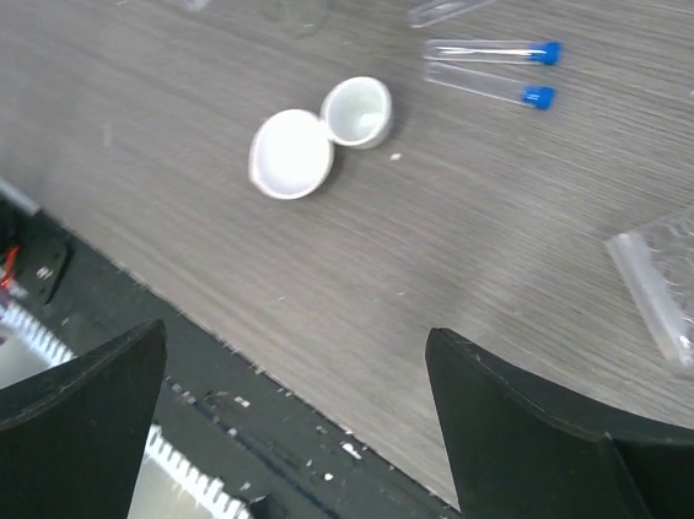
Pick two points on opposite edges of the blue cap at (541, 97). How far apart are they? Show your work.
Real size: about 1.8 cm
Endpoints: (522, 96), (552, 99)
Size in pixels = sqrt((552 - 522)^2 + (99 - 96)^2) = 30 px
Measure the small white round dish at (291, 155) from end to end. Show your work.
Real size: about 6.4 cm
Endpoints: (291, 109), (291, 198)
Size in pixels = 198 - 109 = 89 px
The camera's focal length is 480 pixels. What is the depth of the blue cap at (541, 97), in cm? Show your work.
Distance from the camera = focal length * real size / size in pixels = 480 * 1.8 / 30 = 28.8 cm
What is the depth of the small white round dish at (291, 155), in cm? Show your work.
Distance from the camera = focal length * real size / size in pixels = 480 * 6.4 / 89 = 34.5 cm
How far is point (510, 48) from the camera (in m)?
0.31
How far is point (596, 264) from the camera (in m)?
0.29
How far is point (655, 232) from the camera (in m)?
0.27
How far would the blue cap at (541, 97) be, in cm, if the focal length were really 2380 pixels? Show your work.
Distance from the camera = focal length * real size / size in pixels = 2380 * 1.8 / 30 = 142.8 cm
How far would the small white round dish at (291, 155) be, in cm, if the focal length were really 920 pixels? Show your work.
Distance from the camera = focal length * real size / size in pixels = 920 * 6.4 / 89 = 66.2 cm
